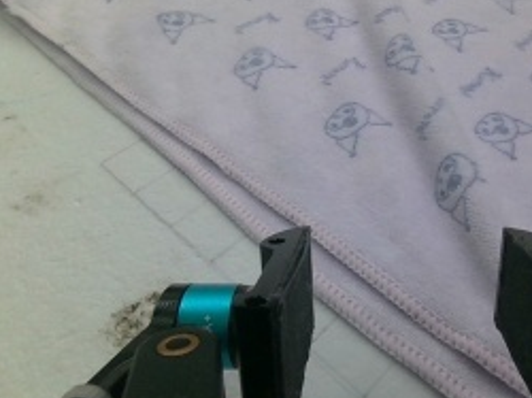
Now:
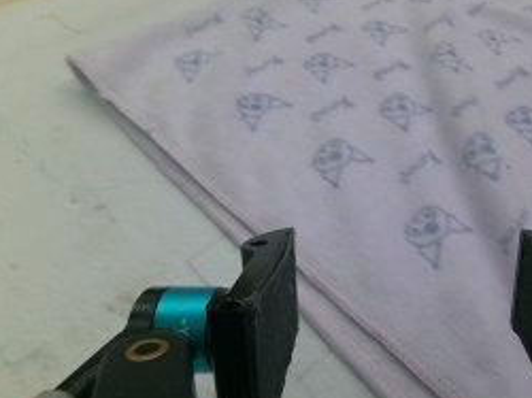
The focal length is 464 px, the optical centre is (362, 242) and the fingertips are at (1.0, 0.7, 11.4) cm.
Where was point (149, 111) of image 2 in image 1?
[63, 26]
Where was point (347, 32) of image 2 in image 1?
out of view
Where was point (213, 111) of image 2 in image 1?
[132, 26]
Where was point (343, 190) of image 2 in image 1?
[263, 91]
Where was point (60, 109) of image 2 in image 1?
out of view
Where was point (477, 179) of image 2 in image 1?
[399, 80]
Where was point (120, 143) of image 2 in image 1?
[33, 60]
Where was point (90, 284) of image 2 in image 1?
out of view
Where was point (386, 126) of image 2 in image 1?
[310, 37]
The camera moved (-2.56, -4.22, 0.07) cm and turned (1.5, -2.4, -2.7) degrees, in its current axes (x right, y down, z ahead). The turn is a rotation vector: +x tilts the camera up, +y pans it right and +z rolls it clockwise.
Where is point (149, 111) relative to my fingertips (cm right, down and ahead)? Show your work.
In image 1: (63, 26)
Lens distortion: small
Without the rotation = (63, 26) rotated by (-1.5, 2.4, 2.7) degrees = (103, 33)
Shift in y = 33 - 111 = -78 px
Pixels from centre = 33 - 242 = -209 px
Depth = (focal length * move down - pixels from centre * move ahead) / shift = (464 * (-4.22) - (-209) * 0.07) / (-78) = (-1958.08 - (-14.63)) / (-78) = -1943.45 / (-78) = 24.9 cm
Right of the camera: about -11.6 cm
Down from the camera: about -7.2 cm
Offset = (right, down, depth) - fingertips = (-11.6, -7.2, 24.9) - (1.0, 0.7, 11.4) = (-12.6, -7.9, 13.5) cm
Between the fingers? no
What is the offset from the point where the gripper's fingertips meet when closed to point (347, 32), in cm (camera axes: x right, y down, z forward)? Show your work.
In image 1: out of view, so can't triangulate
Depth by eye: about 30.8 cm
Right of the camera = (x - centre x) * depth / focal length = (347 - 362) * 30.8 / 464 = -1.0 cm
Down from the camera = (y - centre y) * depth / focal length = (32 - 242) * 30.8 / 464 = -13.9 cm
Offset = (right, down, depth) - fingertips = (-1.0, -13.9, 30.8) - (1.0, 0.7, 11.4) = (-2.0, -14.6, 19.4) cm
Between the fingers? no
